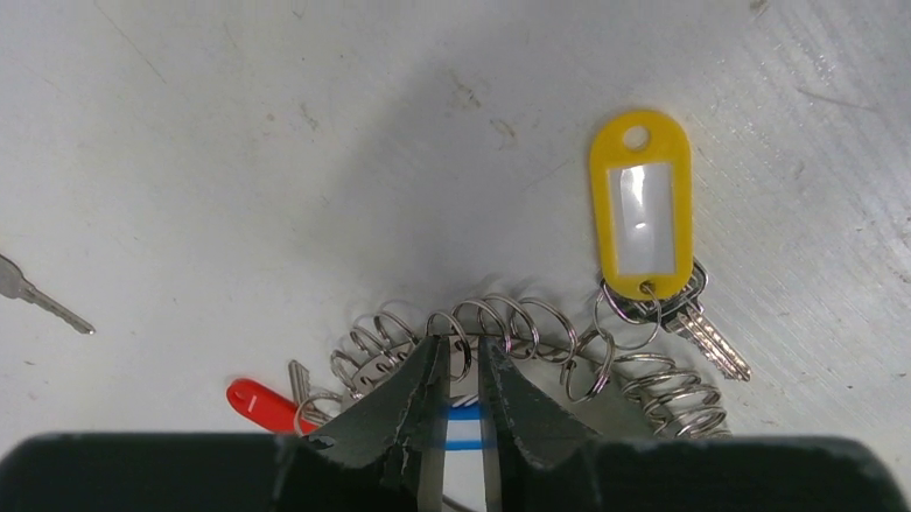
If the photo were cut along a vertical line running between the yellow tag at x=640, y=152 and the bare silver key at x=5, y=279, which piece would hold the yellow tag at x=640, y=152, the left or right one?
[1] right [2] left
[1]
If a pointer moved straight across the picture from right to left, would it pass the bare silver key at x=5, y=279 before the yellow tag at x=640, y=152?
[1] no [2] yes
[1]
